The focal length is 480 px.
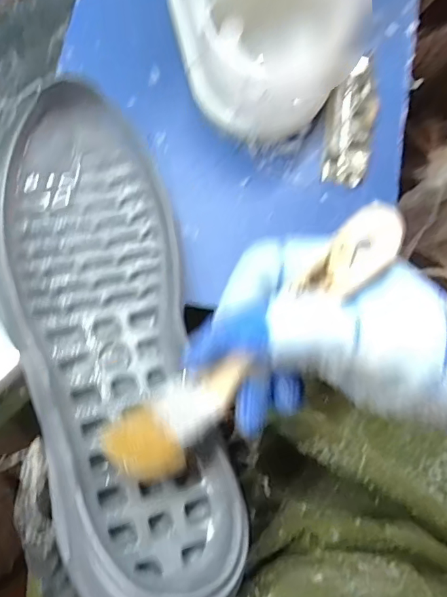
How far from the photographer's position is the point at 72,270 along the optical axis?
0.295 meters

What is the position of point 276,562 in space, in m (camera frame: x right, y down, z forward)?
(0.036, 0.190, 0.334)

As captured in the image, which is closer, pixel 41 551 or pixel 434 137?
pixel 41 551

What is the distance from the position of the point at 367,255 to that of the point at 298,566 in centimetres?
24.0

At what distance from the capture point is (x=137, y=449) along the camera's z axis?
0.725 ft

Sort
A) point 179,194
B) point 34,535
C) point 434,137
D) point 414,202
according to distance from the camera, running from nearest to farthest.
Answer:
point 34,535 → point 179,194 → point 414,202 → point 434,137

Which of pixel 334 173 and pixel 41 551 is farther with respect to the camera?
pixel 334 173

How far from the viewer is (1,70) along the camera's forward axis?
1.216ft

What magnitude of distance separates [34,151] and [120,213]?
64mm

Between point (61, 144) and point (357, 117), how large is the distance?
210mm

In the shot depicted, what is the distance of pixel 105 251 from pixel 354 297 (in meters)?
0.173

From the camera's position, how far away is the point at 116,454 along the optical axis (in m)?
0.224

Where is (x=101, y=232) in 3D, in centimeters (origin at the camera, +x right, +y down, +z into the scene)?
(-8.1, -4.1, 30.9)

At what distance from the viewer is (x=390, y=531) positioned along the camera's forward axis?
1.107 ft

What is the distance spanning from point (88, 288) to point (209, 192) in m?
0.115

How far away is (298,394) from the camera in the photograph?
213mm

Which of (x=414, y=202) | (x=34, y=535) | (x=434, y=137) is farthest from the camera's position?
(x=434, y=137)

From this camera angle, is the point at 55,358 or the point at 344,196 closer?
the point at 55,358

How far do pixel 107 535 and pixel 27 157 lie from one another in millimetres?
227

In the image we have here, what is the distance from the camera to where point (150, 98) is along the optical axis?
0.368 metres

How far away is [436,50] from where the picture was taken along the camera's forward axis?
2.928 feet

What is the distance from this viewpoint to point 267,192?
352mm

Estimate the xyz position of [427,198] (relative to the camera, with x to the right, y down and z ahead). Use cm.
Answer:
(30.2, -14.5, 77.3)
